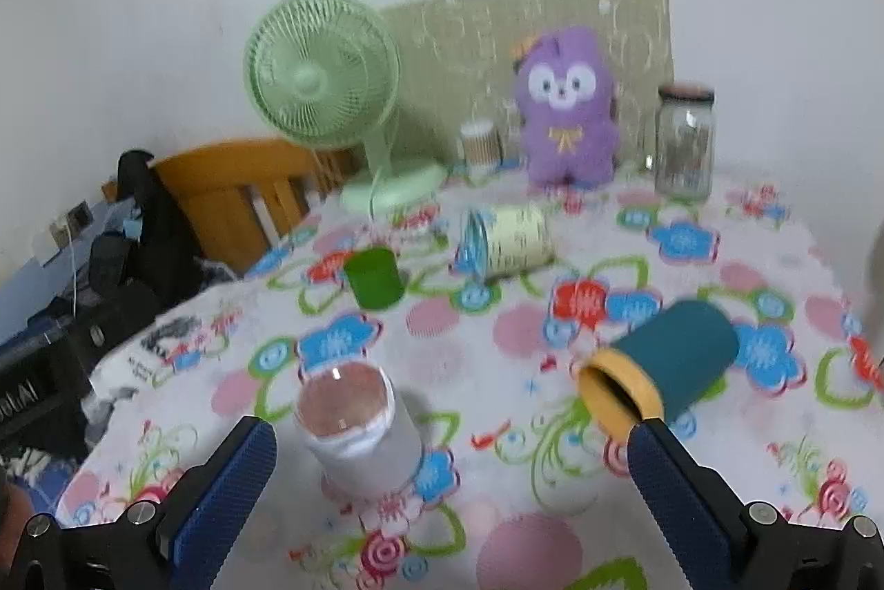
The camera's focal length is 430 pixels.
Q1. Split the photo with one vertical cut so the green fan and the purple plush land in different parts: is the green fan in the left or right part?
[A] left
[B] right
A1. A

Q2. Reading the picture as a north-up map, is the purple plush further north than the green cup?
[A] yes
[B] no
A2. A

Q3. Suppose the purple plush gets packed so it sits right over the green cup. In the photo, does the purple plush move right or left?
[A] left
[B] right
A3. A

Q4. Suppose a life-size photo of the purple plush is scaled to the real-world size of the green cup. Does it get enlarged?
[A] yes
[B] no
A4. B

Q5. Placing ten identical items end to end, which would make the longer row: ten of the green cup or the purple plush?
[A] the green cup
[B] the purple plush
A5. B

